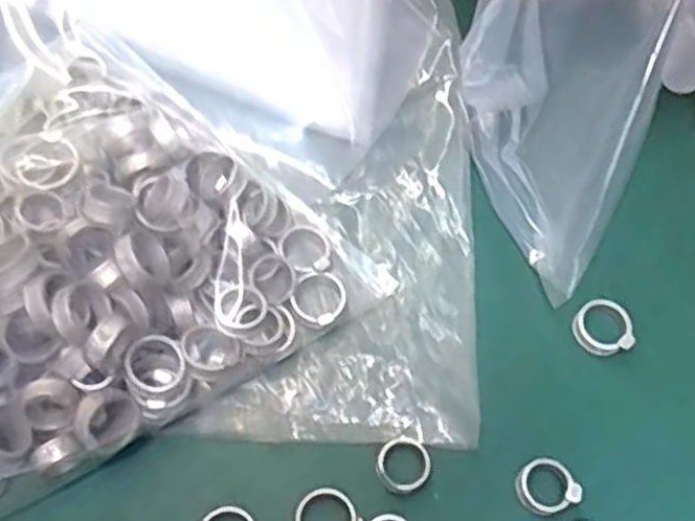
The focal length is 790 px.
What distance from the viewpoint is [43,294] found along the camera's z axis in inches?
12.14

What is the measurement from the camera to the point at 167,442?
1.132ft

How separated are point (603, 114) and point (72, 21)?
0.279 m

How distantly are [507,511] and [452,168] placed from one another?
0.164 m

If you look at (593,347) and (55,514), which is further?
(593,347)

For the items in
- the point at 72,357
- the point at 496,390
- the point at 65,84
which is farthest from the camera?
the point at 65,84

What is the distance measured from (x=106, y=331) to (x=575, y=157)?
22.8cm

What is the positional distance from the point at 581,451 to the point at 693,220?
134 millimetres

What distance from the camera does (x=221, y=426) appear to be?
0.348m

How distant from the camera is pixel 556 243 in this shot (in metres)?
0.374

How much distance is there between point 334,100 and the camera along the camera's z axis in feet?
1.296

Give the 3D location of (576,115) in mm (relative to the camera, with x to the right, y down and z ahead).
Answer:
(110, -70, 385)

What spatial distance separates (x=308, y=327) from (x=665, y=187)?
193 millimetres

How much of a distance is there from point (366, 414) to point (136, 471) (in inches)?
4.06

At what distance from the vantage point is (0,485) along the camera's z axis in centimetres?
32.8

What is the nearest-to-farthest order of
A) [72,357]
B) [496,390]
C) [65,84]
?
[72,357] < [496,390] < [65,84]

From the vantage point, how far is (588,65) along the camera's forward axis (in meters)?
0.389

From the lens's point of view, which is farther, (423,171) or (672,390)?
(423,171)

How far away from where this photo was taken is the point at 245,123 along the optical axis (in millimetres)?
410

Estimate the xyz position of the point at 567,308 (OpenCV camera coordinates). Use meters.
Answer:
(0.103, 0.022, 0.375)

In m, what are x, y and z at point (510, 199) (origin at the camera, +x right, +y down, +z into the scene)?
(0.080, -0.030, 0.394)

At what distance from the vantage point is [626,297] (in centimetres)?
37.7

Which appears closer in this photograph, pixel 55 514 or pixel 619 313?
pixel 55 514
